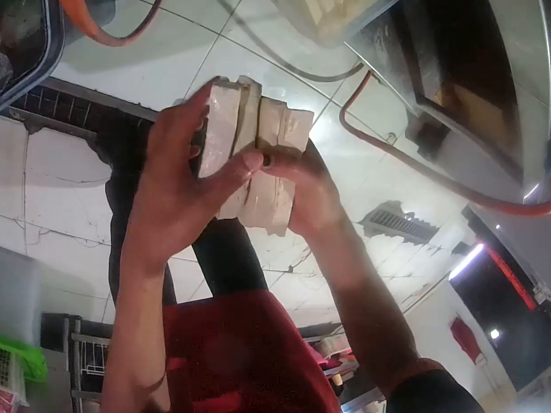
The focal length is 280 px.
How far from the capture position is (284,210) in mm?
262

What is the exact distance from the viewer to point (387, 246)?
5.426 ft

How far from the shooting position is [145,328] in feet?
0.685

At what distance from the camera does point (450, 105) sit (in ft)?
2.270

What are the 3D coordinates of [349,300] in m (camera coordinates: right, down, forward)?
(0.089, 0.112, 0.306)

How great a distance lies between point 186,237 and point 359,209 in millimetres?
1177

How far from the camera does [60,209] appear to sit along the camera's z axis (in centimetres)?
70.1

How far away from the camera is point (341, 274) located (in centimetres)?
29.9

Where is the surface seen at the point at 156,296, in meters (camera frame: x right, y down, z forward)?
(-0.104, 0.081, 0.218)

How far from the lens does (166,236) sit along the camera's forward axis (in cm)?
19.5

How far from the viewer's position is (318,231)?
11.17 inches

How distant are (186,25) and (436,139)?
1010mm

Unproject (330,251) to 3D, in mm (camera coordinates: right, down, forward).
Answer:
(60, 49, 292)

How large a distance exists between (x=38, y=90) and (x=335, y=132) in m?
0.925

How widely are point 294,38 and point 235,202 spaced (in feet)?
1.943

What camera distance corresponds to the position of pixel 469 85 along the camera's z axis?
2.079ft
